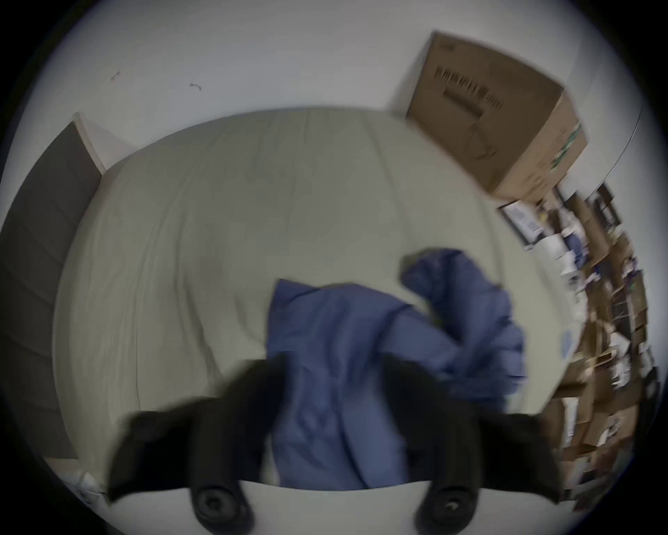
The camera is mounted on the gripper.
The photo places the spot at pixel 309,396 at a depth of 199 mm.
The direct distance between the spot at pixel 347,112 and the spot at pixel 309,396 works out to 734 mm.
Between the spot at pixel 332,439 and the spot at pixel 347,112, the one closer to the camera is the spot at pixel 332,439.
The scene depth at the spot at pixel 314,308 is 243 mm.
Comparing how far the spot at pixel 371,295 and the spot at pixel 408,199 are from the camera, the nearer is the spot at pixel 371,295.
